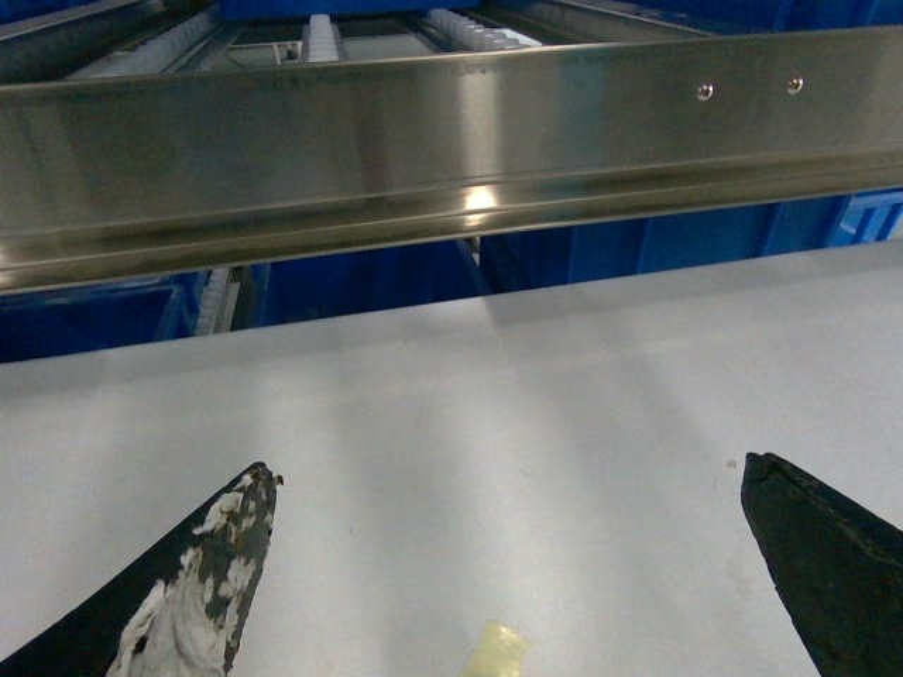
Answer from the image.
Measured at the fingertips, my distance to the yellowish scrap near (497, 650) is 189 millimetres.
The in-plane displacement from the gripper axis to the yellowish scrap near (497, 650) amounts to 5 millimetres to the right and 173 millimetres down.
